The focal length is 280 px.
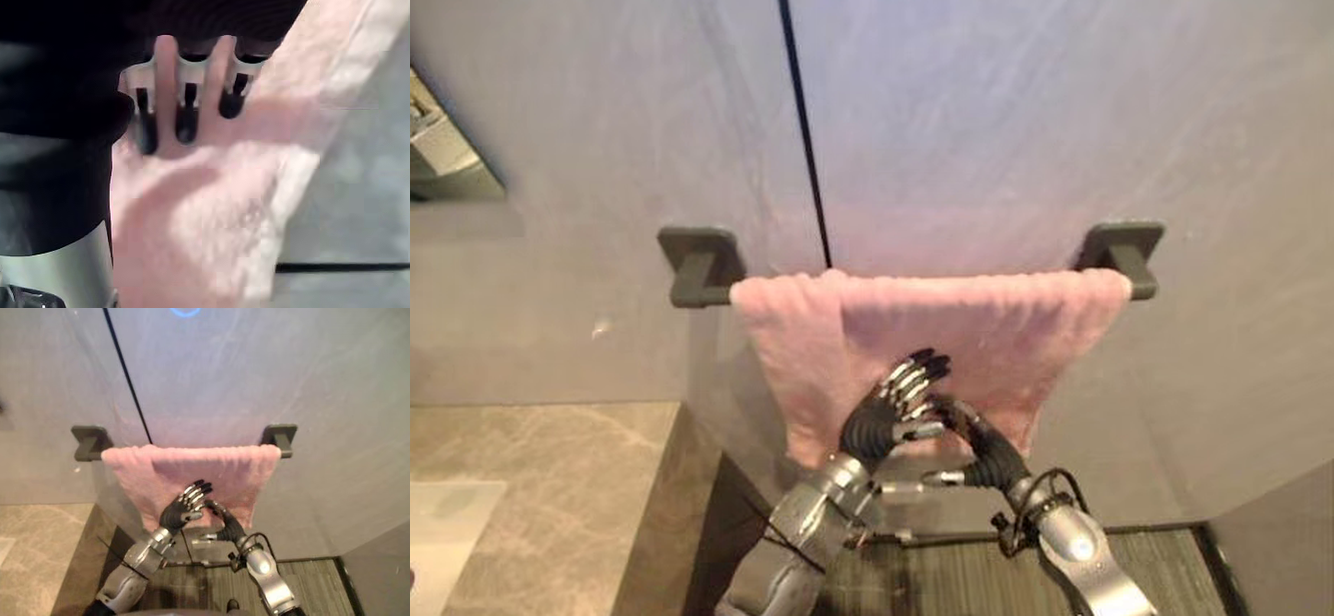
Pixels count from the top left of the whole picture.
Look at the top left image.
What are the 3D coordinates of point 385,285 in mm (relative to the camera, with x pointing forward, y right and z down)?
(337, 215, 157)

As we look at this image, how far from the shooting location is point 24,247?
65 millimetres

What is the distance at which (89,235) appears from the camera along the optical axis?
2.90 inches

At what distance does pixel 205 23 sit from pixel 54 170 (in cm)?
5.7

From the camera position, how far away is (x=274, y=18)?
8.2 centimetres

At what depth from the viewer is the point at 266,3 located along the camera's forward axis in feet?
0.255

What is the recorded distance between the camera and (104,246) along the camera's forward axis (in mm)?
80

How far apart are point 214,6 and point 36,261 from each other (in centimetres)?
7.9

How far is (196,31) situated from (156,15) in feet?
0.079

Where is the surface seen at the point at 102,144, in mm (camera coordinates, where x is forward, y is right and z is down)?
(64, -24, -2)

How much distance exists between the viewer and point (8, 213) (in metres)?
0.060

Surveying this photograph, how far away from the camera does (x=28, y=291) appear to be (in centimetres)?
7.0

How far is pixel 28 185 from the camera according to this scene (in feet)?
0.187

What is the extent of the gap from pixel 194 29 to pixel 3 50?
5.2 centimetres

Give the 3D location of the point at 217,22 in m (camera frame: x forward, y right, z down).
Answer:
(0.081, 0.004, -0.037)

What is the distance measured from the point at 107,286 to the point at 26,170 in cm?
5.0

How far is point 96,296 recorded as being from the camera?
8.3 centimetres
